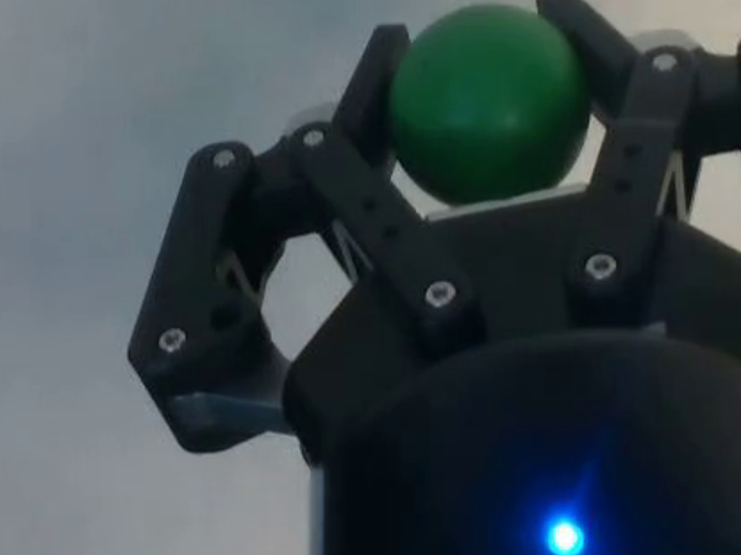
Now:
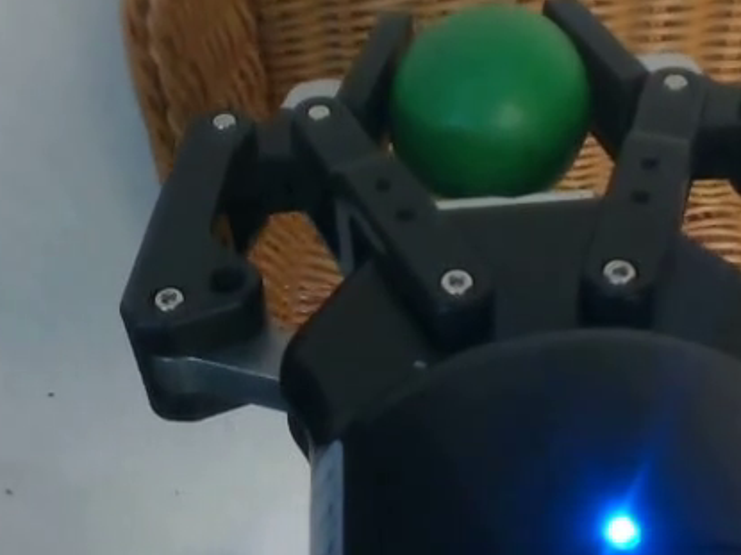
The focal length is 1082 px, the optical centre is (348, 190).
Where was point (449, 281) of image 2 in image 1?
moved
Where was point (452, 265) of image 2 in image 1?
moved
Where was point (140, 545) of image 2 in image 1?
out of view
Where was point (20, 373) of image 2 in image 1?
out of view
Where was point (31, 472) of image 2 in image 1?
out of view
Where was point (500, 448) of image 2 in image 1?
on the gripper
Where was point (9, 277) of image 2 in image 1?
out of view
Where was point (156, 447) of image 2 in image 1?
out of view
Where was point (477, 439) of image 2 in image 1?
on the gripper
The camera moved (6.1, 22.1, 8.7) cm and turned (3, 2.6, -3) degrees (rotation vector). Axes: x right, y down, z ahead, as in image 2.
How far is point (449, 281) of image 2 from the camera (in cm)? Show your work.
Match in image 1: it moved, so can't triangulate
Estimated depth ~ 13.5 cm
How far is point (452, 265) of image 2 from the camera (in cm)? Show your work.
Match in image 1: it moved, so can't triangulate
Estimated depth ~ 13.8 cm
